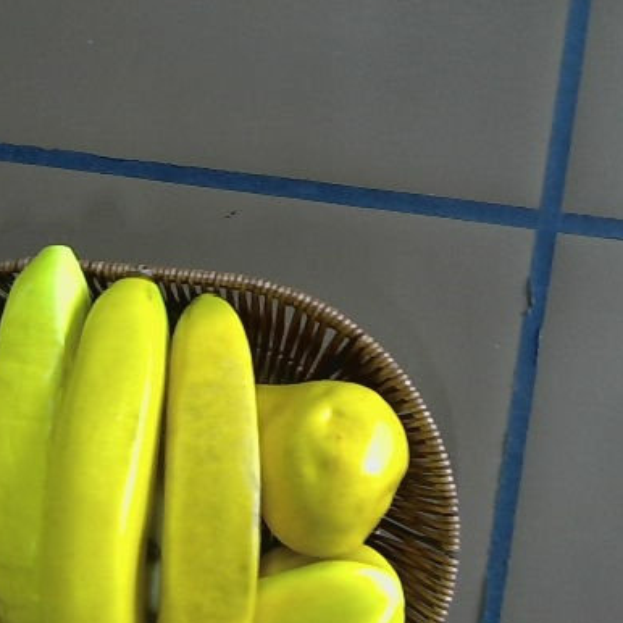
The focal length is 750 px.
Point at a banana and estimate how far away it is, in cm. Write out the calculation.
Location: (213, 483)
Edge pixels: (166, 488), (259, 494)
Size in pixels = √((259 − 166)² + (494 − 488)²) = 93 px
Real size ≈ 3.7 cm
Depth = focal length × real size / size in pixels = 750 × 3.7 / 93 = 29.8 cm
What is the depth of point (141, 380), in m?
0.303
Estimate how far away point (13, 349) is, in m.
0.313
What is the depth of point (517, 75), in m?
0.370
